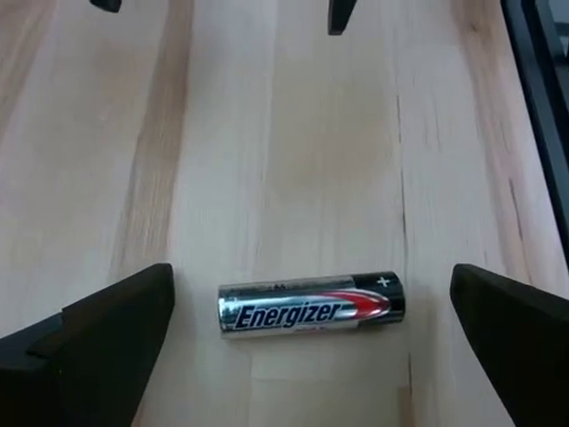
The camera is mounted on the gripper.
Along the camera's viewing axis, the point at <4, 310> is 105 mm out.
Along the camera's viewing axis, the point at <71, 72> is 135 mm out.
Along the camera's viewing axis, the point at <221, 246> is 118 mm out.
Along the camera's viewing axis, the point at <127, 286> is 86 mm out.
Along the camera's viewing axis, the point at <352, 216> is 126 mm out.
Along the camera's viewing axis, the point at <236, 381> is 105 mm out.
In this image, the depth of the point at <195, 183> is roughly 125 mm.
